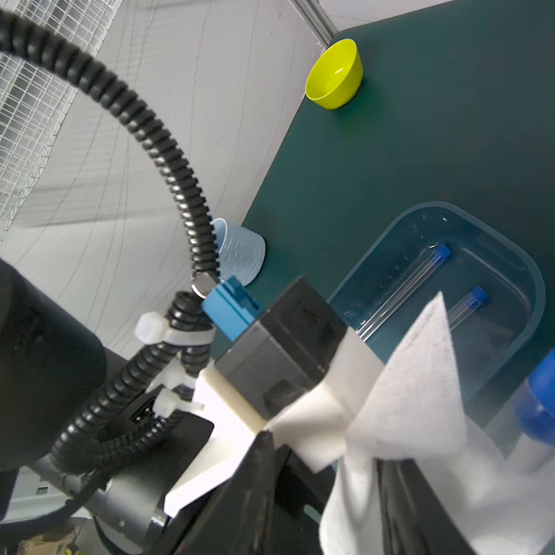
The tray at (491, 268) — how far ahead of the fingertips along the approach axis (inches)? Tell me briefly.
8.9 inches from the fingertips.
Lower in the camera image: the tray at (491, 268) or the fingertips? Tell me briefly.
The fingertips are lower in the camera image.
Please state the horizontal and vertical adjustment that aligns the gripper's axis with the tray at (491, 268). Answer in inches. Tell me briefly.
Go 6.9 inches to the right and 2.1 inches down.
